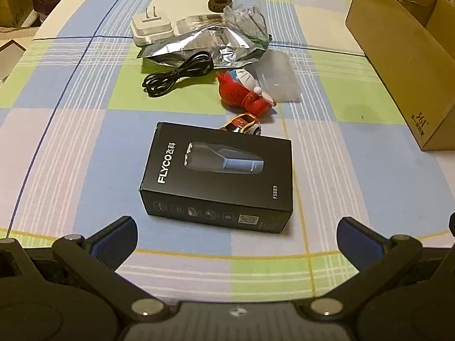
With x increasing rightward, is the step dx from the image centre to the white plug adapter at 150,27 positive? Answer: No
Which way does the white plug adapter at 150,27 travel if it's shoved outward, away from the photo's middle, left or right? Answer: Left
